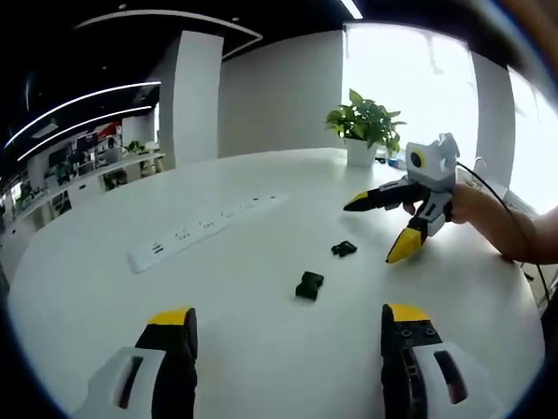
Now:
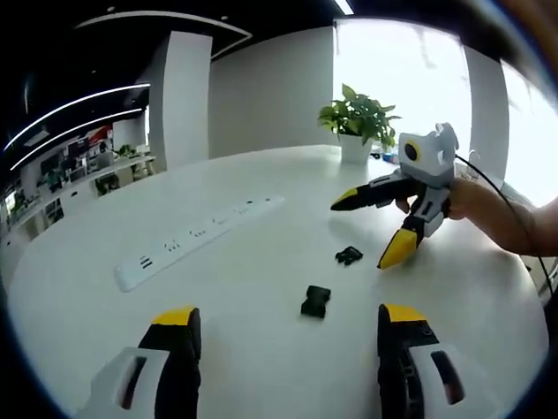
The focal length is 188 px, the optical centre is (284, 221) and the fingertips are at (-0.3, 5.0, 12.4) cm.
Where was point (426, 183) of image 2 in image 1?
[431, 188]
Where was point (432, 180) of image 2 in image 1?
[435, 185]
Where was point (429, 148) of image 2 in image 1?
[433, 156]
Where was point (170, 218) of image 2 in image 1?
[180, 211]
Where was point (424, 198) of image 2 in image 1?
[428, 201]
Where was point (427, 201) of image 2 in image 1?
[431, 204]
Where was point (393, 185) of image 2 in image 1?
[401, 189]
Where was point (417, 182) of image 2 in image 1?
[423, 188]
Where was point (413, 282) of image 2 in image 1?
[416, 280]
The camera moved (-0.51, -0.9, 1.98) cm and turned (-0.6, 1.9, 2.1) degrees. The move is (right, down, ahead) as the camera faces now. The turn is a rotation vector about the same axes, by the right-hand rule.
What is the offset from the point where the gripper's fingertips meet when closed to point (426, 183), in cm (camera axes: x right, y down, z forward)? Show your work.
Same point in image 1: (431, 188)
Lens distortion: too large to triangulate
Estimated depth ≈ 18.7 cm
Right of the camera ≈ 18.4 cm
Down from the camera ≈ -4.9 cm
From the fingertips = (right, down, depth) − fingertips = (18.4, -4.9, 18.7) − (-0.3, 5.0, 12.4) = (18.7, -9.9, 6.3) cm
Between the fingers? no
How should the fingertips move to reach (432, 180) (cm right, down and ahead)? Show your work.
Same point in image 1: (435, 185)
Lens distortion: too large to triangulate
Estimated depth ≈ 17.3 cm
Right of the camera ≈ 18.1 cm
Down from the camera ≈ -5.0 cm
From the fingertips = (right, down, depth) − fingertips = (18.1, -5.0, 17.3) − (-0.3, 5.0, 12.4) = (18.4, -10.0, 4.9) cm
Between the fingers? no
